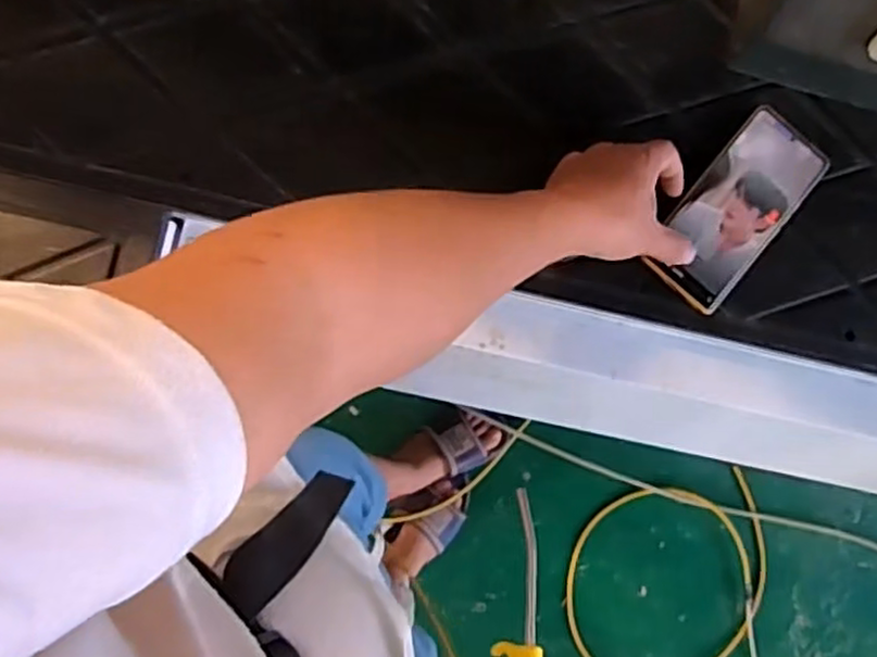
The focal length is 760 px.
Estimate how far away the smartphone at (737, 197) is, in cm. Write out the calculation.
Opposite edges: (798, 131), (673, 287)
Physical size parallel to the image plane ~ 16.0 cm
Size in the image = sqrt((798 - 673)**2 + (287 - 131)**2) = 200 px
Distance from the camera = focal length * physical size / size in the image = 760 * 16.0 / 200 = 60.8 cm
